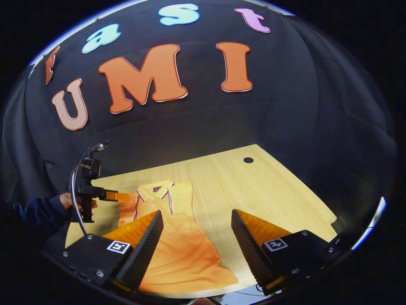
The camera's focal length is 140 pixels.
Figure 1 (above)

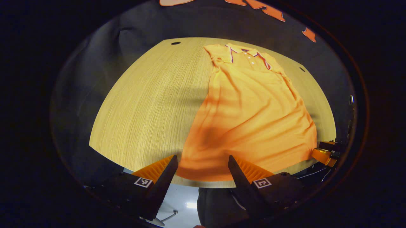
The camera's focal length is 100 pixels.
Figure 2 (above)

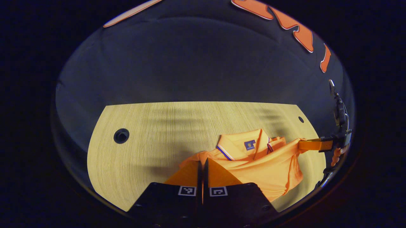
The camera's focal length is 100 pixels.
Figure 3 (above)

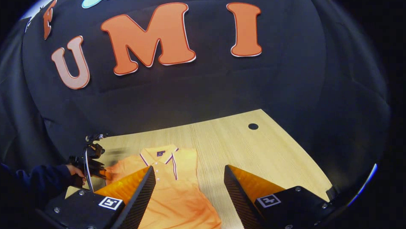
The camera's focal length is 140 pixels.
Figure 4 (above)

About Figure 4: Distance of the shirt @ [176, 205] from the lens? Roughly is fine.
33 cm.
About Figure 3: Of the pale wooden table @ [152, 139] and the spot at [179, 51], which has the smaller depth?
The spot at [179, 51].
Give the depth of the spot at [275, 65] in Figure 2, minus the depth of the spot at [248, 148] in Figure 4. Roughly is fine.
-24 cm.
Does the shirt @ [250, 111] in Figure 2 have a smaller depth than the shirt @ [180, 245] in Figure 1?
Yes.
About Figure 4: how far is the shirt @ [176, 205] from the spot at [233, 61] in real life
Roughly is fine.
66 cm.
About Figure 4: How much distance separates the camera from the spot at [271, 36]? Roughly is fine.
49 cm.
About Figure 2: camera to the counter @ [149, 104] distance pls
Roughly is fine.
21 cm.
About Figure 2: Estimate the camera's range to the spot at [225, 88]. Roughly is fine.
23 cm.
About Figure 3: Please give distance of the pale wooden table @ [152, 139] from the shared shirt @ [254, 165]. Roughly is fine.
29 cm.
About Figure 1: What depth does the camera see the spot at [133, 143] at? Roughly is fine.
59 cm.
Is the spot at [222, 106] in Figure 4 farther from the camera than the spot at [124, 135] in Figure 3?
Yes.
